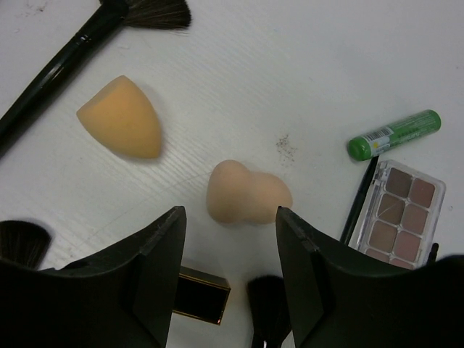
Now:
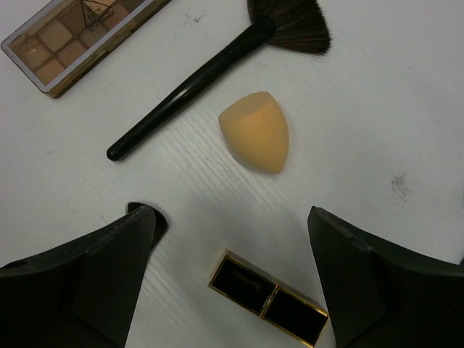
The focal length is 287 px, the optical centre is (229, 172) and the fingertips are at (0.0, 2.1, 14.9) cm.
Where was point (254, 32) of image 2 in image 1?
[104, 14]
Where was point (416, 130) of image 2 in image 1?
[291, 89]
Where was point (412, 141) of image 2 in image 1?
[290, 101]
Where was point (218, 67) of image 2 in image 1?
[72, 57]
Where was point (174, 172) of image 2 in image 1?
[49, 179]
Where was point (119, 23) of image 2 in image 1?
out of view
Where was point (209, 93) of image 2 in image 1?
[71, 88]
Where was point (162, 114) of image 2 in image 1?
[18, 118]
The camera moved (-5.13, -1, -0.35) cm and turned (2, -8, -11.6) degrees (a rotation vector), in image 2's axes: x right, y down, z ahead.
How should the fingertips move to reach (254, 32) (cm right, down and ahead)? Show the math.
In image 1: (104, 14)
Lens distortion: small
Without the rotation = (104, 14) rotated by (-2, 8, 11.6) degrees = (181, 16)
Shift in x = 181 - 254 = -73 px
Pixels from centre = 181 - 229 = -48 px
Depth = (focal length · move right - pixels from centre · move ahead) / shift = (287 · (-5.13) - (-48) · (-0.35)) / (-73) = (-1472.31 - 16.8) / (-73) = -1489.11 / (-73) = 20.4 cm
Right of the camera ≈ 1.8 cm
Down from the camera ≈ -10.1 cm
From the fingertips = (right, down, depth) - fingertips = (1.8, -10.1, 20.4) - (0.0, 2.1, 14.9) = (1.8, -12.2, 5.5) cm
Between the fingers? no
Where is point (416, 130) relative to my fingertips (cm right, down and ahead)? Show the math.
In image 1: (291, 89)
Lens distortion: small
Without the rotation = (291, 89) rotated by (-2, 8, 11.6) degrees = (349, 115)
Shift in x = 349 - 416 = -67 px
Pixels from centre = 349 - 229 = 120 px
Depth = (focal length · move right - pixels from centre · move ahead) / shift = (287 · (-5.13) - 120 · (-0.35)) / (-67) = (-1472.31 - (-42)) / (-67) = -1430.31 / (-67) = 21.3 cm
Right of the camera ≈ 14.1 cm
Down from the camera ≈ -3.2 cm
From the fingertips = (right, down, depth) - fingertips = (14.1, -3.2, 21.3) - (0.0, 2.1, 14.9) = (14.1, -5.3, 6.4) cm
Between the fingers? no
